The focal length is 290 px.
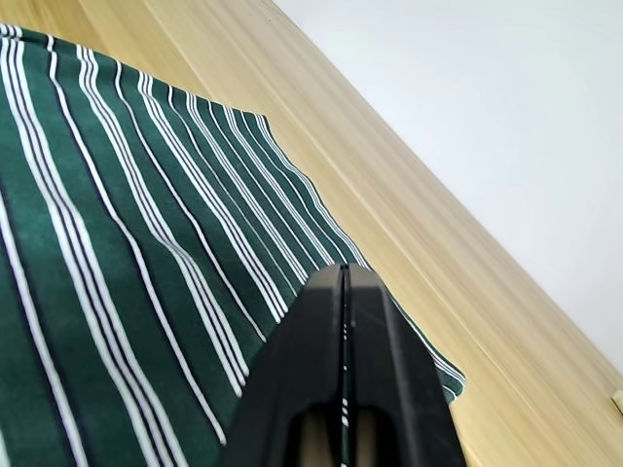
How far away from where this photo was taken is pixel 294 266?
22.3cm

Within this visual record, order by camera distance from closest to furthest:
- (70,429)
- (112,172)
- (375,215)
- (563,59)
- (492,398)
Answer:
(70,429), (112,172), (492,398), (375,215), (563,59)

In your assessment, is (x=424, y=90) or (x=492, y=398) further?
(x=424, y=90)

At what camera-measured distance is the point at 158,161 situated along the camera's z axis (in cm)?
20.7

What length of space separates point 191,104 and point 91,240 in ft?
0.614

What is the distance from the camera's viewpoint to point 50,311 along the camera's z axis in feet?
0.387

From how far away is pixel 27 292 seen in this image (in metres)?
0.117

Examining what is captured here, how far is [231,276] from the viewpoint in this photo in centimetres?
17.8

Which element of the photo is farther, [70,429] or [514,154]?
[514,154]

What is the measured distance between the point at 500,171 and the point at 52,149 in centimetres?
69.7

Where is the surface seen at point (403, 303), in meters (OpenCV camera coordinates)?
(0.085, 0.051, 0.285)

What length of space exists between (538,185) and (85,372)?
721 millimetres

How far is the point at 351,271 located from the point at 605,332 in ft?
2.367

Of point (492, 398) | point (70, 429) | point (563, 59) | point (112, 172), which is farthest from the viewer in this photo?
point (563, 59)

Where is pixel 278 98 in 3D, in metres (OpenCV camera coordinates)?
(-0.050, -0.209, 0.408)

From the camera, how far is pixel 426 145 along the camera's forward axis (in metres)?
0.672

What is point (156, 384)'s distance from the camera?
0.409ft

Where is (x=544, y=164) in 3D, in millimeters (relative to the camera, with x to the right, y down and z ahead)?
(439, -163, 566)

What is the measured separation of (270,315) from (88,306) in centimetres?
8.8

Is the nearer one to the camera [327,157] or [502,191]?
[327,157]

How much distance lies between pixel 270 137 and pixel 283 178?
0.067 m

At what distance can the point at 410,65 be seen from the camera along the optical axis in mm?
656

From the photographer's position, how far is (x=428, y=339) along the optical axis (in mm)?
271
